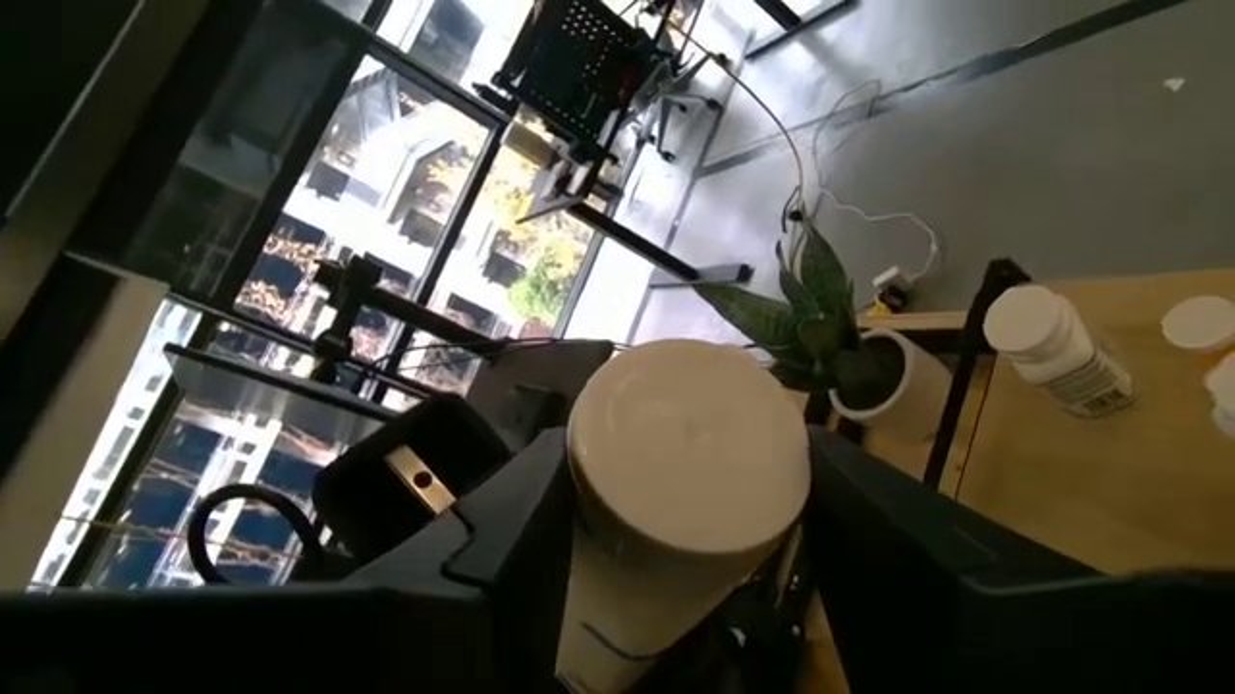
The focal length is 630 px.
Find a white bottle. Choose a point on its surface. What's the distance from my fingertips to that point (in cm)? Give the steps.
Where the fingertips would meet: pixel (690, 454), depth: about 10.9 cm
White bottle: pixel (1039, 338), depth: about 31.6 cm
Ahead = object depth - fingertip depth = 31.6 - 10.9 = 20.7 cm
Right of the fingertips: about 19.8 cm
Down from the fingertips: about -2.4 cm
Distance = sqrt(ahead^2 + right^2 + down^2) = sqrt(20.7^2 + 19.8^2 + (-2.4)^2) = 28.7 cm
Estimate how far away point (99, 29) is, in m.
2.830
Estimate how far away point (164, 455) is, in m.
2.958
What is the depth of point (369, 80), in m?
3.358
